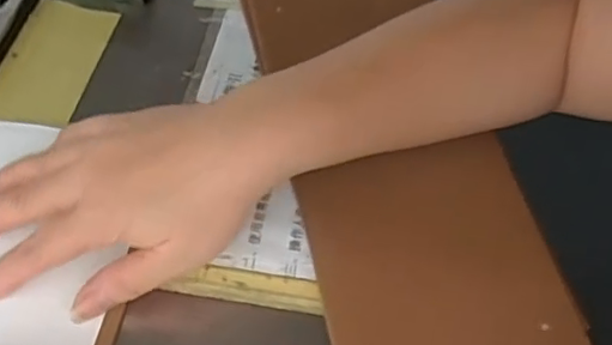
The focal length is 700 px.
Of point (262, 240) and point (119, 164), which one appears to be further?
point (262, 240)

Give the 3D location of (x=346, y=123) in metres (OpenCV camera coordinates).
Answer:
(0.019, -0.023, 0.330)

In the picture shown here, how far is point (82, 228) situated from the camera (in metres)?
0.321

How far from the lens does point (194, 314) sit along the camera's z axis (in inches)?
13.56

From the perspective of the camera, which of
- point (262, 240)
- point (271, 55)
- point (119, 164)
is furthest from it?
point (271, 55)

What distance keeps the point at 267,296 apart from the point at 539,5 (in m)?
0.194

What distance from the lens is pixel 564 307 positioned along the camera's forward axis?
0.345 m

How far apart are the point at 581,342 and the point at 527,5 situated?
16.3 cm

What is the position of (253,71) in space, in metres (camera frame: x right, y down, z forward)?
(-0.034, -0.064, 0.444)

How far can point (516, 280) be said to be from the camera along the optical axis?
1.158 feet

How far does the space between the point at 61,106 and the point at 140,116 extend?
93 mm

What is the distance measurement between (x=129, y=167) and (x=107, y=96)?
0.368 feet

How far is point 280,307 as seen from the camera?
346 millimetres

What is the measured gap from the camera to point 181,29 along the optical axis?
1.578 feet

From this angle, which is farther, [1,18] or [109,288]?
[1,18]

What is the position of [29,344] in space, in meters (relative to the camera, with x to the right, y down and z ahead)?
(-0.133, 0.083, 0.331)

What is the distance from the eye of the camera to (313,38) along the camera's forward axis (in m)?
0.454

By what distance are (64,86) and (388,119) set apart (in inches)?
8.15

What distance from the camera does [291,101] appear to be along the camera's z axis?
1.062 ft

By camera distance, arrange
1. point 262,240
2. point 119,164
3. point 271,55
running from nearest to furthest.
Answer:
point 119,164
point 262,240
point 271,55

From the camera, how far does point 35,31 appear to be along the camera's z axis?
0.458 metres

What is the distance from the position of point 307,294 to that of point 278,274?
0.019m

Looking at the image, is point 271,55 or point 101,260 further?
point 271,55
